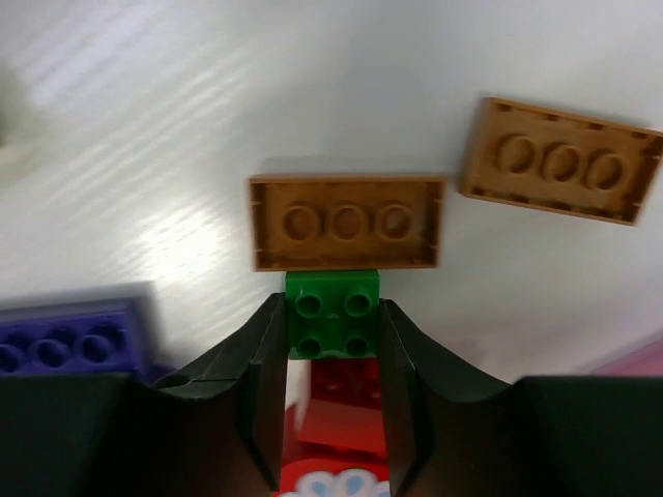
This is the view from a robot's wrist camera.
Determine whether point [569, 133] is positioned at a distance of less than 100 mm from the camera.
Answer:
No
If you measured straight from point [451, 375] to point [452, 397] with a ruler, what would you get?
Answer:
18 mm
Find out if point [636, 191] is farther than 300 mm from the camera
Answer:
No
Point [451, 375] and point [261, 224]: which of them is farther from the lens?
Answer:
Point [261, 224]
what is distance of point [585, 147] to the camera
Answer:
134 mm
